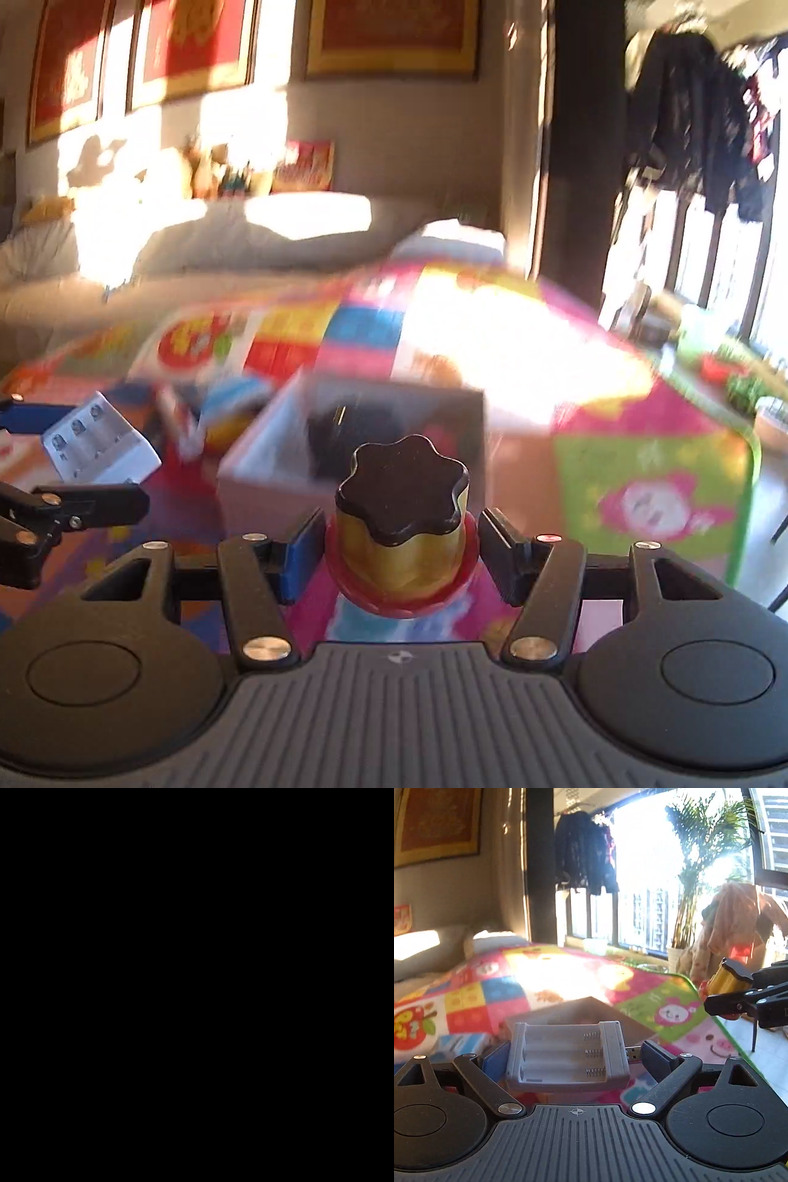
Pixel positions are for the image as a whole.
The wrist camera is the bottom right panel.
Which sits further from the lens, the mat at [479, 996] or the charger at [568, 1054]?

The mat

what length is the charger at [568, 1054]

About 6.8 centimetres

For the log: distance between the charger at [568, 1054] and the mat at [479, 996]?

About 43.3 centimetres

